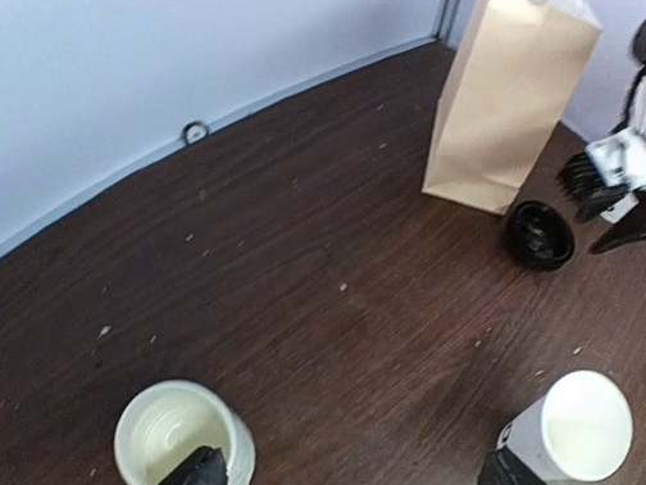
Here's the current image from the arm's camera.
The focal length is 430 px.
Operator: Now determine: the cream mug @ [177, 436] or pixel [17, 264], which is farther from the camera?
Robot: My answer is pixel [17, 264].
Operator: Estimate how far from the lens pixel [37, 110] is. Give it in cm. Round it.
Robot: Looks like 40 cm.
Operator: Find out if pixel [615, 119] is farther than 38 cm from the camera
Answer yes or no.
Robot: Yes
